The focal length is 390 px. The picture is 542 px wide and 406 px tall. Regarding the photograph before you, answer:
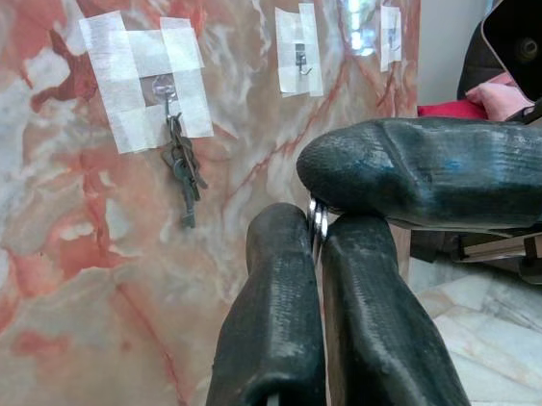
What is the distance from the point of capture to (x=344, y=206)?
0.096 metres

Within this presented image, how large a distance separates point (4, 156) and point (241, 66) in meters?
0.230

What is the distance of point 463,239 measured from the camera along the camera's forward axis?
0.155m

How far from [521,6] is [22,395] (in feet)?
1.230

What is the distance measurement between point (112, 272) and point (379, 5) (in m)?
0.567

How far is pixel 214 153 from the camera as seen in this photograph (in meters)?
0.393

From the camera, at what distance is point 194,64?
357mm

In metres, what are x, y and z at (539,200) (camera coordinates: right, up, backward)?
(0.066, 0.001, -0.094)

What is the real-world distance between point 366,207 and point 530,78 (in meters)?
0.104

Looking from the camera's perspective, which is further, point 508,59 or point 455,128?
point 508,59

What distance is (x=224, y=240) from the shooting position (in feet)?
1.401

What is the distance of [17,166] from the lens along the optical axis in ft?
0.861

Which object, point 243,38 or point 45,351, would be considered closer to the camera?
point 45,351

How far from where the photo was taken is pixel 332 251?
0.283 feet

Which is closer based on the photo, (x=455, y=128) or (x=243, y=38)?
(x=455, y=128)

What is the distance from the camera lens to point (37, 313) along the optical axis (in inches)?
11.30

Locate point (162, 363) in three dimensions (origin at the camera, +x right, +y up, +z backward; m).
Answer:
(-0.108, -0.159, -0.389)
